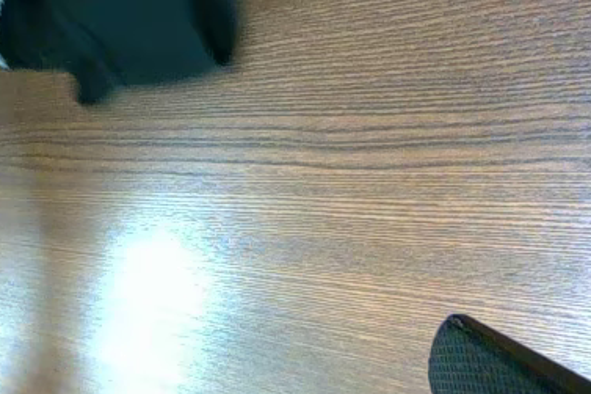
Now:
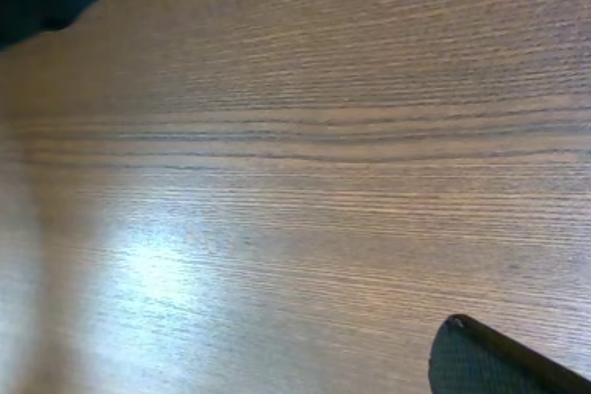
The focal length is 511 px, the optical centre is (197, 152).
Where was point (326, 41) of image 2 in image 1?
[325, 49]
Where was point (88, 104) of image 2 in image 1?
[88, 110]
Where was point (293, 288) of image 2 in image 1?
[292, 294]
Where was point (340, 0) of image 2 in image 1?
[339, 9]
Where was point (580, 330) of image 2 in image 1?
[578, 338]
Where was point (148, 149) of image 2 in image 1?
[147, 155]
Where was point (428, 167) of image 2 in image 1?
[426, 174]
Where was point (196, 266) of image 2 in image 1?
[195, 271]
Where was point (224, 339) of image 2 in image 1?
[223, 345]
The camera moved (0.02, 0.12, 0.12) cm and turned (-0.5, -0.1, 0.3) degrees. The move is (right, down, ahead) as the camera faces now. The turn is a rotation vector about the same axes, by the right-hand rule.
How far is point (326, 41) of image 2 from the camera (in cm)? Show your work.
Same point in image 1: (325, 49)
Lens distortion: small
With the camera's turn undone = (325, 49) rotated by (0.5, 0.1, -0.3) degrees = (326, 44)
Disparity in y = 44 − 41 = 3 px, too small to triangulate
Depth by eye ≈ 24.8 cm
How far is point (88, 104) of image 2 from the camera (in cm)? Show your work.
Same point in image 1: (88, 110)
Lens distortion: small
With the camera's turn undone = (88, 110) rotated by (0.5, 0.1, -0.3) degrees = (89, 106)
Disparity in y = 106 − 104 = 2 px, too small to triangulate
Depth by eye ≈ 34.7 cm
